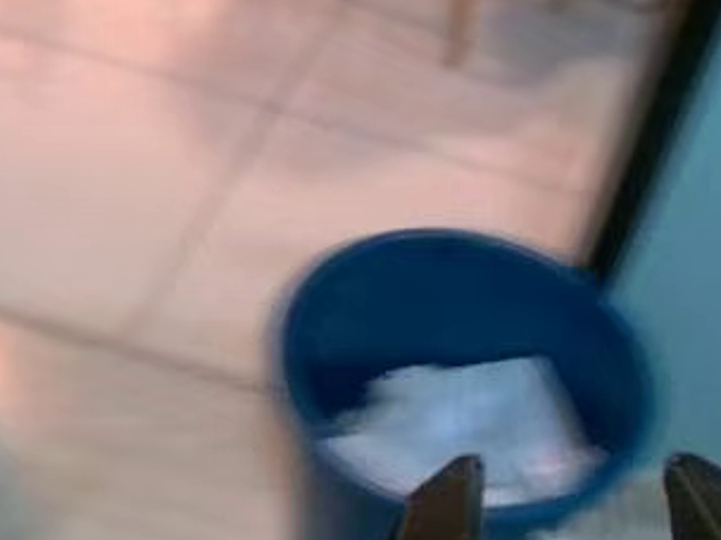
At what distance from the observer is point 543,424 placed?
821 mm

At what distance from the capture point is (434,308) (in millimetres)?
853

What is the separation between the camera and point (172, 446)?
0.945m

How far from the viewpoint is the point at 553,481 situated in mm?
790

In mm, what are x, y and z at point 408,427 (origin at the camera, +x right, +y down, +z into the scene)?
(41, 133, 811)

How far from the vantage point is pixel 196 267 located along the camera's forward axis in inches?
45.79

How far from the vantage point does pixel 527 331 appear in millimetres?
845

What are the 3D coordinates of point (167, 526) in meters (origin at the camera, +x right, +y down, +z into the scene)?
(-0.171, 0.231, 0.879)

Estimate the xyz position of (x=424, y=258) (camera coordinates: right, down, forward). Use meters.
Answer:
(0.055, -0.009, 0.816)

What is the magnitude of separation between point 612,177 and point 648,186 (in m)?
0.036

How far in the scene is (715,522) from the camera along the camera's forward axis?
0.083m

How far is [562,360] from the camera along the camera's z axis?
0.828 meters

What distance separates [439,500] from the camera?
0.092 m

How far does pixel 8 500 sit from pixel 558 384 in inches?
19.57
